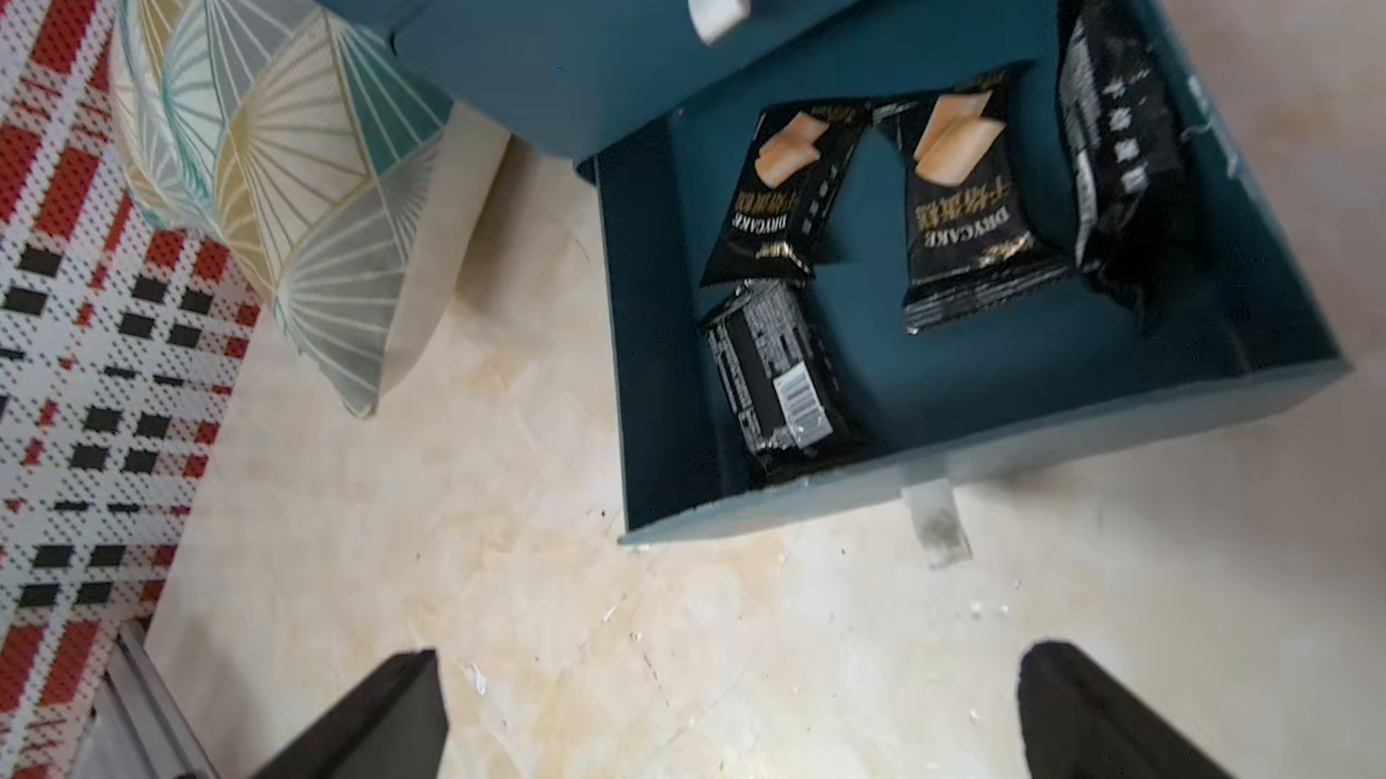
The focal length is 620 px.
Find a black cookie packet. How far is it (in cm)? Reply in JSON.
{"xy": [807, 134], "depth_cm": 25.0}
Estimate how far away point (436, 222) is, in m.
0.308
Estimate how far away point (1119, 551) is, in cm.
18.3
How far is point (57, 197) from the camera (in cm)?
49.7
